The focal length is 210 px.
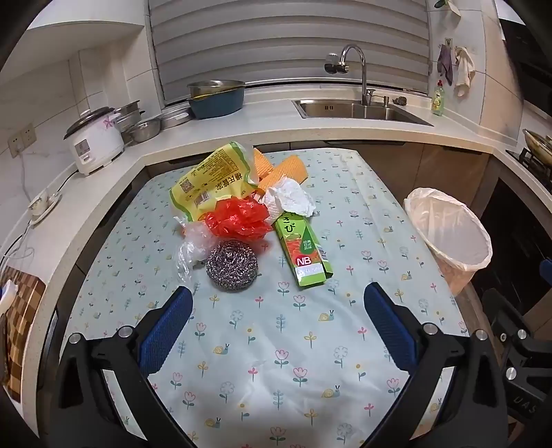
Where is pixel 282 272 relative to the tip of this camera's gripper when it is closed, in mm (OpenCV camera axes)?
(8, 35, 169)

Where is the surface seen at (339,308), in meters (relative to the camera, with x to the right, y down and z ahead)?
(0.080, 0.108, 0.247)

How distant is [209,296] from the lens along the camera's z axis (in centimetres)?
27.7

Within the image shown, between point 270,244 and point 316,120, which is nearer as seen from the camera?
point 270,244

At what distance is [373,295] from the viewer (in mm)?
99

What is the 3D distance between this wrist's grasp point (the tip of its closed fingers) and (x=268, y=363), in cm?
14.4

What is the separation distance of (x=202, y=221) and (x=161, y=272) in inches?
4.65

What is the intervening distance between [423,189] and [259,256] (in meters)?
0.421

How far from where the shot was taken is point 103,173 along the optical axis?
22.10 inches

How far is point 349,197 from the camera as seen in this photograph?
0.416 m

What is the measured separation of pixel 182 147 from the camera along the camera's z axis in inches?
23.41

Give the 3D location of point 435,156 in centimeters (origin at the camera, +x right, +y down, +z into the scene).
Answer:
(62.9, -26.8, 63.8)

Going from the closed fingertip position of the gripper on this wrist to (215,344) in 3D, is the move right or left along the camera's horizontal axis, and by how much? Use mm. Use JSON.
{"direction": "left", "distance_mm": 75}

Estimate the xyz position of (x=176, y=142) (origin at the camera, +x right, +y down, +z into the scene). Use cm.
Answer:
(-34.7, -28.3, 64.0)

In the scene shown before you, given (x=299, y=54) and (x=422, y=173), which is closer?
(x=422, y=173)

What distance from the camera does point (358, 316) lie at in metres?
0.234

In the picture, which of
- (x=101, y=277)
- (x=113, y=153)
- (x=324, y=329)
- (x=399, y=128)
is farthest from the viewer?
(x=113, y=153)

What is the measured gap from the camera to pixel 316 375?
0.187m

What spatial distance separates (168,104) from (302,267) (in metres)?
1.261

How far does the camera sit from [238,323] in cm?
24.5

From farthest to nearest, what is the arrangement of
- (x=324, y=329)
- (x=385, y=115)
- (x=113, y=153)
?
(x=385, y=115)
(x=113, y=153)
(x=324, y=329)

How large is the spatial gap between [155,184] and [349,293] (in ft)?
2.038

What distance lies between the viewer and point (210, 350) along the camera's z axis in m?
0.218

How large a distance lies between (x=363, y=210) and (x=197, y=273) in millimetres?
316

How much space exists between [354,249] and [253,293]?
167mm

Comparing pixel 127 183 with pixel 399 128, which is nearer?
pixel 127 183

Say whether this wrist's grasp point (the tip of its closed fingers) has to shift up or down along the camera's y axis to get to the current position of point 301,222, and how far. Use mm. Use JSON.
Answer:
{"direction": "up", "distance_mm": 38}
